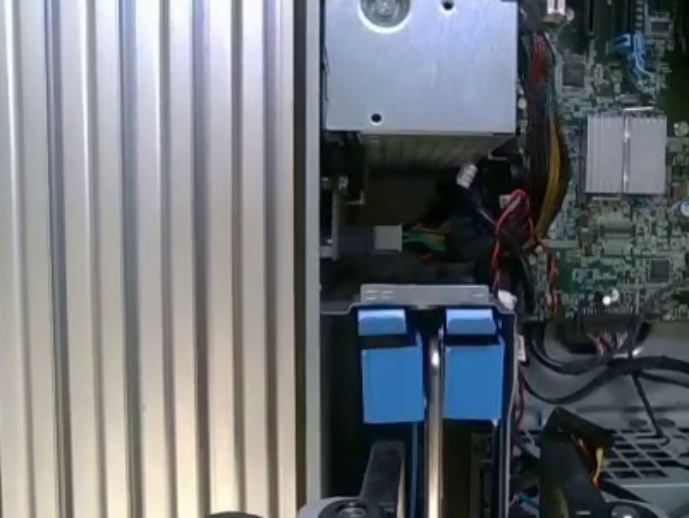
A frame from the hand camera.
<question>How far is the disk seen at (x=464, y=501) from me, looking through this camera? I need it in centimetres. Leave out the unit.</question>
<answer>24</answer>
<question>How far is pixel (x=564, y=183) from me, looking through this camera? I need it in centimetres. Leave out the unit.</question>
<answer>30</answer>
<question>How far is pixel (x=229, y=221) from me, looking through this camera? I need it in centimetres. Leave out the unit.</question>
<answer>40</answer>
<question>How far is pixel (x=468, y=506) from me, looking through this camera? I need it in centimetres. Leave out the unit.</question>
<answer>24</answer>
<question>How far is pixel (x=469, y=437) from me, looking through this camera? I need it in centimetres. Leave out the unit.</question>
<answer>24</answer>
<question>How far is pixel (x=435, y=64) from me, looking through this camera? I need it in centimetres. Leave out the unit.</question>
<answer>22</answer>
